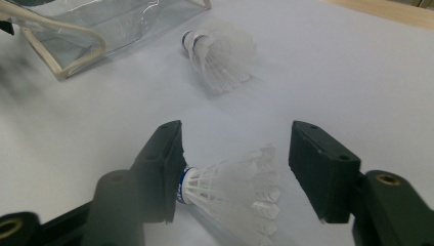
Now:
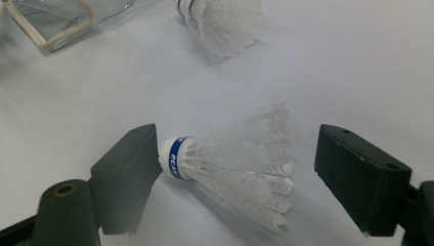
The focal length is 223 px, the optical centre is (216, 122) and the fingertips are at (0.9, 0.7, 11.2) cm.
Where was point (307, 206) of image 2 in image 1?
[290, 229]
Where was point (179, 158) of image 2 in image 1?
[183, 186]
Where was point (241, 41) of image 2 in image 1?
[237, 76]
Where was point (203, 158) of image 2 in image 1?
[204, 188]
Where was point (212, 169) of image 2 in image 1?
[211, 197]
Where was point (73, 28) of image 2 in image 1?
[86, 57]
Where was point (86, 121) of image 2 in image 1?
[98, 146]
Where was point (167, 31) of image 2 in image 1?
[172, 62]
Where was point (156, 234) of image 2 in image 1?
out of view
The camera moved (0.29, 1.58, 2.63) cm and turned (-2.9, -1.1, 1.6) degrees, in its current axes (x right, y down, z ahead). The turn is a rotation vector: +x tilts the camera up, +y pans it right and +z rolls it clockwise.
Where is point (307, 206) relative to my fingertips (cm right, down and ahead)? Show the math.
Same point in image 1: (290, 229)
Lens distortion: small
Corrected for the turn = (290, 229) rotated by (2.9, 1.1, -1.6) degrees = (296, 214)
Disparity in x = 296 − 307 = -11 px
Pixels from centre = 296 − 216 = 80 px
Depth = (focal length × move right − pixels from centre × move ahead) / disparity = (223 × 0.29 − 80 × 2.63) / (-11) = (64.67 − 210.4) / (-11) = -145.73 / (-11) = 13.2 cm
Right of the camera = (x − centre x) × depth / focal length = (307 − 216) × 13.2 / 223 = 5.4 cm
Down from the camera = (y − centre y) × depth / focal length = (206 − 122) × 13.2 / 223 = 5.0 cm
Offset = (right, down, depth) − fingertips = (5.4, 5.0, 13.2) − (0.9, 0.7, 11.2) = (4.5, 4.3, 2.0) cm
Between the fingers? no
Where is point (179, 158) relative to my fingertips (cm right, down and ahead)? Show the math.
Same point in image 1: (183, 186)
Lens distortion: small
Corrected for the turn = (183, 186) rotated by (2.9, 1.1, -1.6) degrees = (189, 175)
Disparity in y = 175 − 158 = 17 px
Pixels from centre = 175 − 122 = 53 px
Depth = (focal length × move down − pixels from centre × move ahead) / disparity = (223 × 1.58 − 53 × 2.63) / 17 = (352.34 − 139.39) / 17 = 212.95 / 17 = 12.5 cm
Right of the camera = (x − centre x) × depth / focal length = (179 − 216) × 12.5 / 223 = -2.1 cm
Down from the camera = (y − centre y) × depth / focal length = (158 − 122) × 12.5 / 223 = 2.0 cm
Offset = (right, down, depth) − fingertips = (-2.1, 2.0, 12.5) − (0.9, 0.7, 11.2) = (-3.0, 1.3, 1.3) cm
Between the fingers? maybe
